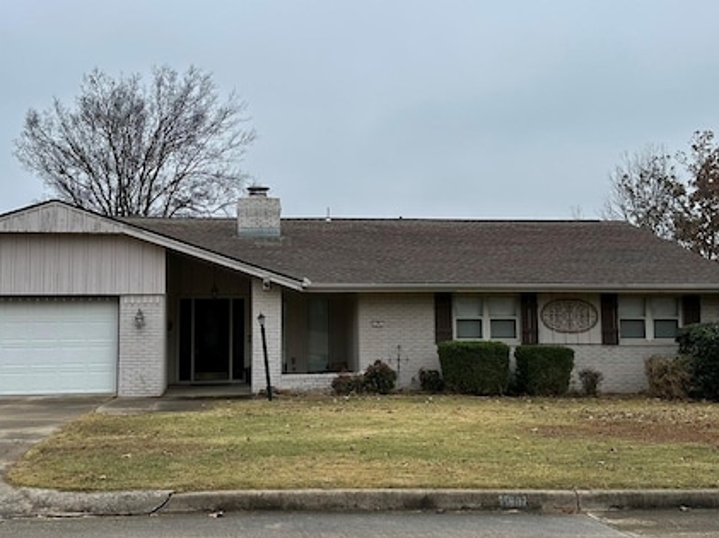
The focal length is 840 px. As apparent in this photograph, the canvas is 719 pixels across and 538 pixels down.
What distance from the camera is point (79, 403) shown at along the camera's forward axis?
15.8 metres

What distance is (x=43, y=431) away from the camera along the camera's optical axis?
1158cm

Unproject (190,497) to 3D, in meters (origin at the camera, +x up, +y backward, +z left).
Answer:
(-2.02, -7.35, 1.49)

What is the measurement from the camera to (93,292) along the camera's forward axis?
1737 cm

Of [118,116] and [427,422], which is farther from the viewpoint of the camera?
[118,116]

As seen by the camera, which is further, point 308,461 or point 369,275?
point 369,275

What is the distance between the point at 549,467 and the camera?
8.75 metres

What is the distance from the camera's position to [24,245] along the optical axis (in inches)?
679

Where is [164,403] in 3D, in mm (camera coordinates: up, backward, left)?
(-2531, -15570, 3654)

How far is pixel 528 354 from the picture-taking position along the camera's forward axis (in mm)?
18024

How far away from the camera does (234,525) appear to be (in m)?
6.91

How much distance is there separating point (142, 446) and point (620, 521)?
18.0 ft

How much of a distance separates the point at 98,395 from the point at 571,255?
11557 mm

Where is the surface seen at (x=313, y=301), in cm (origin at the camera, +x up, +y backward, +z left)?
(-77, -1986, 110)

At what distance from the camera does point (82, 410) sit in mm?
14486

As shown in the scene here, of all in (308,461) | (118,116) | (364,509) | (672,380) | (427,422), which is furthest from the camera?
(118,116)

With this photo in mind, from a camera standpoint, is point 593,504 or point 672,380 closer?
point 593,504

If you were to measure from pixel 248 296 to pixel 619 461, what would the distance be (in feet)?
40.6

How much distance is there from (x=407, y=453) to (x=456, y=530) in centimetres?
262

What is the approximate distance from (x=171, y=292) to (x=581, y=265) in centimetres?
971

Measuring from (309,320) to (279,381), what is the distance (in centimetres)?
245

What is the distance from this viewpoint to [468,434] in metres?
11.1

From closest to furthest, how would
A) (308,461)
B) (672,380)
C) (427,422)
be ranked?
(308,461)
(427,422)
(672,380)
